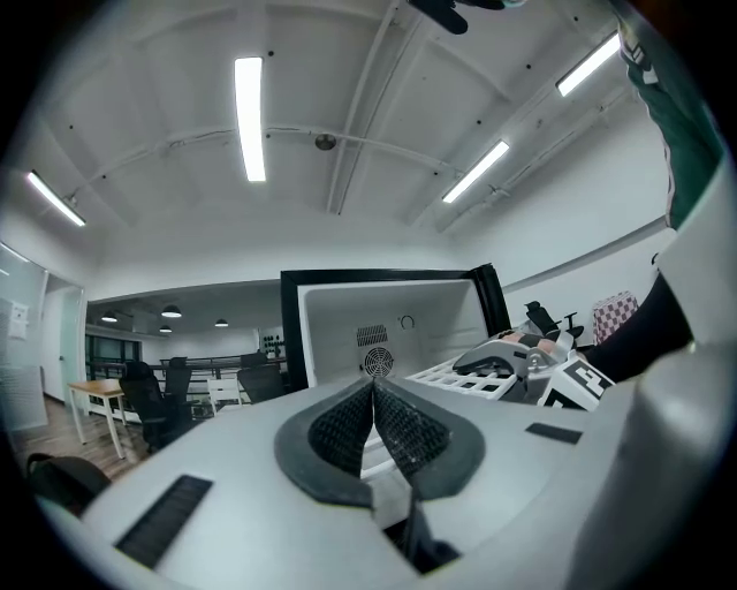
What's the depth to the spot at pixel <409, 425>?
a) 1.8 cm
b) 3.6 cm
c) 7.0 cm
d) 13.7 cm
c
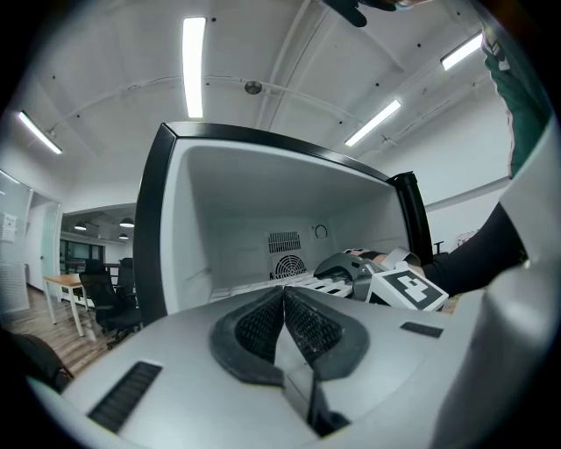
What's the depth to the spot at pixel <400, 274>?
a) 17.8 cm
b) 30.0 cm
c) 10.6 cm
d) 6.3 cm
c
